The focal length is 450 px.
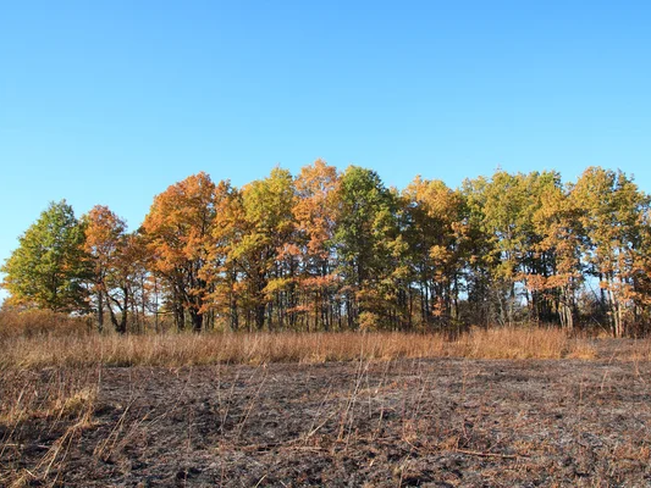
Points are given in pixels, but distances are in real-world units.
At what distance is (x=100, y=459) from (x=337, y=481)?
1.86 metres

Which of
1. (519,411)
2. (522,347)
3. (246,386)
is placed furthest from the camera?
(522,347)

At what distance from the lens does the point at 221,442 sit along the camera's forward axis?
392 cm

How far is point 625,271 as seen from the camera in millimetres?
24211

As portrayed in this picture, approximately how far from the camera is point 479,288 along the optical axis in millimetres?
30411

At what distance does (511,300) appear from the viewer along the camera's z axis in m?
27.5

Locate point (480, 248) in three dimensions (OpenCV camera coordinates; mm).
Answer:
(10653, 298, 30690)

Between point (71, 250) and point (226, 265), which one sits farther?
point (71, 250)

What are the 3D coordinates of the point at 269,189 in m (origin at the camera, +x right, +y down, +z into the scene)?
(-3.37, -3.26, 27.08)

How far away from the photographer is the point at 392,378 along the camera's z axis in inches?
298

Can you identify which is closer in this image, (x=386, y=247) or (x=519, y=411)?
(x=519, y=411)

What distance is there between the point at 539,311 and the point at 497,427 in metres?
31.1

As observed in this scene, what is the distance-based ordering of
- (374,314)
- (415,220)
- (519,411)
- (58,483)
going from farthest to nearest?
(415,220) → (374,314) → (519,411) → (58,483)

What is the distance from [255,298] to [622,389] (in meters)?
21.1

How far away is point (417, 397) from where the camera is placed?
580 cm

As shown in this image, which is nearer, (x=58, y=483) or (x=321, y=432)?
(x=58, y=483)

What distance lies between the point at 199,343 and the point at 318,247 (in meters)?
14.5

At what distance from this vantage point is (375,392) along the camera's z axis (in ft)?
19.8

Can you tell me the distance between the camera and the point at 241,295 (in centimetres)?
2570

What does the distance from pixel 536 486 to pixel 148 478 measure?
2635 millimetres

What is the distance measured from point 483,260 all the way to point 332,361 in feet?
71.2

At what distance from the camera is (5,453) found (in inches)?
142

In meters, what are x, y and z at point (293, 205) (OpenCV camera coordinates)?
(-1.86, -2.26, 26.52)
